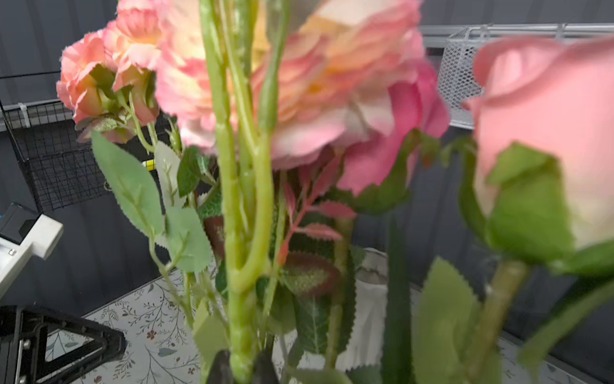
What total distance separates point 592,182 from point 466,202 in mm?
26

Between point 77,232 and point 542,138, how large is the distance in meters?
0.697

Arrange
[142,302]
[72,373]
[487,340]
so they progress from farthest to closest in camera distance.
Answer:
[142,302] > [72,373] > [487,340]

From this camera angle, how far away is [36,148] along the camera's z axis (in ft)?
1.479

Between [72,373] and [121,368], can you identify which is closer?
[72,373]

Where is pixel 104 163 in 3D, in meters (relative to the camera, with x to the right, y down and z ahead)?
(-0.093, -0.012, 0.131)

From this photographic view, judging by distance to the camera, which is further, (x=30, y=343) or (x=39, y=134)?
(x=39, y=134)

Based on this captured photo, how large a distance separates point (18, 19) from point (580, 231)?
2.079 ft

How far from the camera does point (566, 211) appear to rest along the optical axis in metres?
0.084

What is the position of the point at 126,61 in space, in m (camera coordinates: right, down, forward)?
(-0.097, -0.066, 0.154)

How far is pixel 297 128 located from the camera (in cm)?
7.8

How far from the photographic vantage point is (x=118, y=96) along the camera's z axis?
21.2 cm

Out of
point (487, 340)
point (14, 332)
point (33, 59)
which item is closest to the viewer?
point (487, 340)

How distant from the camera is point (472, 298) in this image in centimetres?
10.7

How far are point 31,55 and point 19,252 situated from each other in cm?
36.6

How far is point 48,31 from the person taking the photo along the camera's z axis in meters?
0.430

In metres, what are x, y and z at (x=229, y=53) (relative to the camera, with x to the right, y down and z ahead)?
(-0.017, -0.027, 0.065)

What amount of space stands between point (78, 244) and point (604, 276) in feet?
2.333

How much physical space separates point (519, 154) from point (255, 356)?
0.077 metres

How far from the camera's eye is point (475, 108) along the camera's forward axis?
0.103m

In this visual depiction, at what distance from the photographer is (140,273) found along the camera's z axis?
2.273 ft

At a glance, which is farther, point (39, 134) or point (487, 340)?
point (39, 134)

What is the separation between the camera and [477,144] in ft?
0.316
